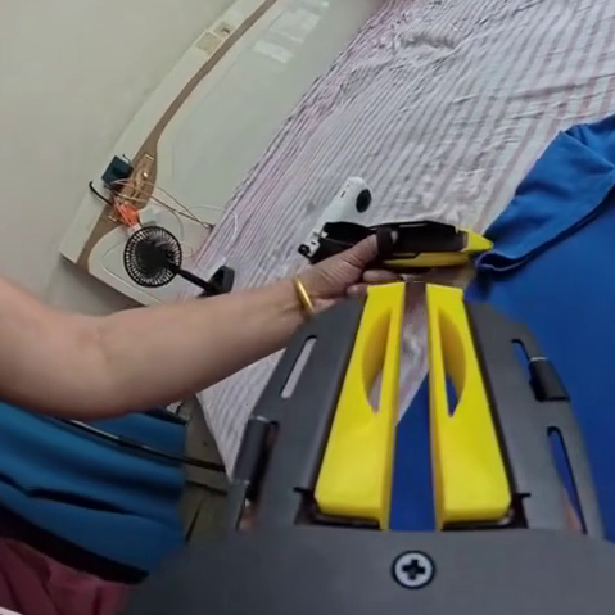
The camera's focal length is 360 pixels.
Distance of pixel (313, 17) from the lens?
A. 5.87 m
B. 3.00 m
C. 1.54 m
C.
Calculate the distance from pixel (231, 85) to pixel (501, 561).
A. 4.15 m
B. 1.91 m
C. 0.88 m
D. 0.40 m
B.
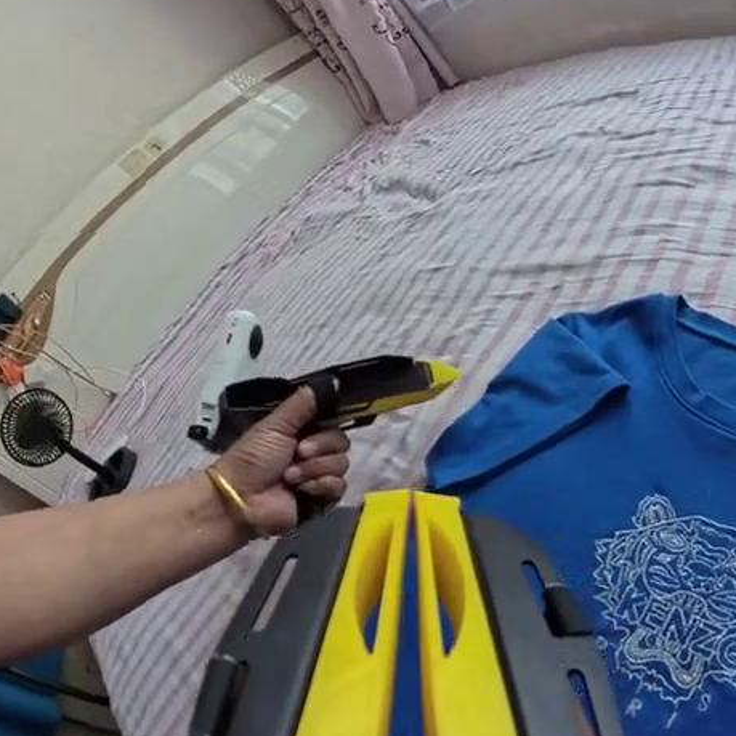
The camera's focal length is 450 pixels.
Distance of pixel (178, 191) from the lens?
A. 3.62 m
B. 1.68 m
B.
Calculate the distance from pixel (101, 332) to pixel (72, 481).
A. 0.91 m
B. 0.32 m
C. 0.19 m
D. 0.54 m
D.
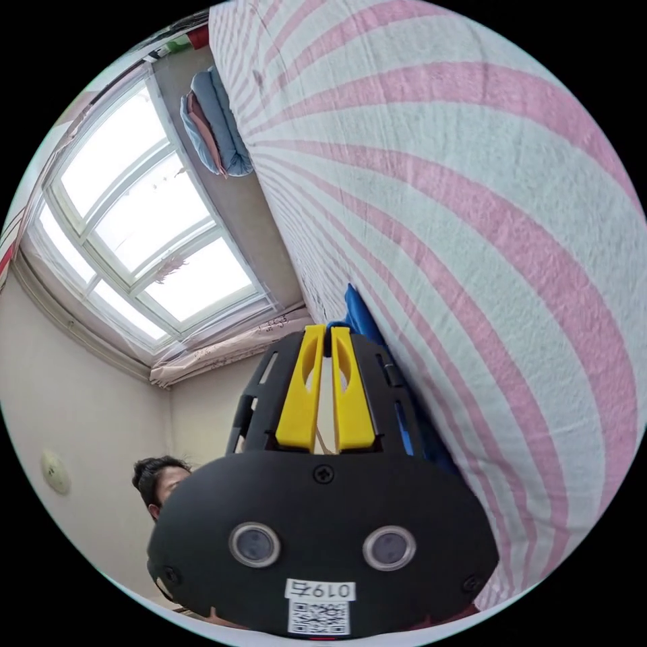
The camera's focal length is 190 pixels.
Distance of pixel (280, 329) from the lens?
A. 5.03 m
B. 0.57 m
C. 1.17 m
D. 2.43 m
D.
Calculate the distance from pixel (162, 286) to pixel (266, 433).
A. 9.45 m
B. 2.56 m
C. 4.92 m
B.
